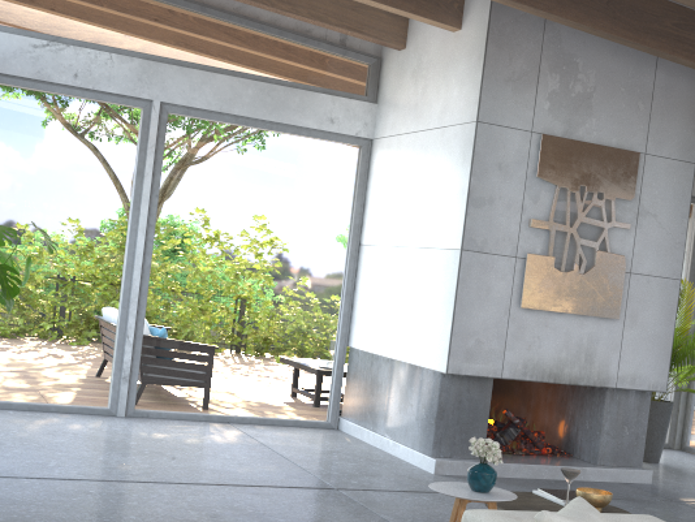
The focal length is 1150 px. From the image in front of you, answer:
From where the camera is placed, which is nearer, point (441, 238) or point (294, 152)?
point (441, 238)

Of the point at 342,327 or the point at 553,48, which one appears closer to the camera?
the point at 553,48

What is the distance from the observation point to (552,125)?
350 inches

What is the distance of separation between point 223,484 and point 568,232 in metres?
3.39

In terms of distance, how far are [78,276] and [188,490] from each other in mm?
3268

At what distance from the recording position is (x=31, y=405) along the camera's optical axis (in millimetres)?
9677

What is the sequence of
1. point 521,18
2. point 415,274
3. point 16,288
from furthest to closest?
point 415,274
point 521,18
point 16,288

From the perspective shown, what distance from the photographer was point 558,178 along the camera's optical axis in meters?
8.89

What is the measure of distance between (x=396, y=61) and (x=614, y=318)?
3.05 meters

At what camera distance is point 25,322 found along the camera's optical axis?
31.7ft

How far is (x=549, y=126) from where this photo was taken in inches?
350

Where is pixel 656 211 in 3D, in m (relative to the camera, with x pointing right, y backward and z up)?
(2.52, -9.26, 0.41)

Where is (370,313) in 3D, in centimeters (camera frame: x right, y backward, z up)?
(20, -1021, -46)

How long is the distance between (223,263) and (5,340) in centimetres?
190

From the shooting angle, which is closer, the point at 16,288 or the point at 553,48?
the point at 16,288

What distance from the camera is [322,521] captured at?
21.6 ft

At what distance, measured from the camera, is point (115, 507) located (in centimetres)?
640

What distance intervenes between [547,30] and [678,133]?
1.45m

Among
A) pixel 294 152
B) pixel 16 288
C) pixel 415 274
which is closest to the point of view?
pixel 16 288

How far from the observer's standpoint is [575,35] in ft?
29.4

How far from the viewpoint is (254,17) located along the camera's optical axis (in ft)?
33.7

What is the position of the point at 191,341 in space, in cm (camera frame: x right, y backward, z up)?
(-134, -1016, -71)

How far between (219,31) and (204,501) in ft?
15.7
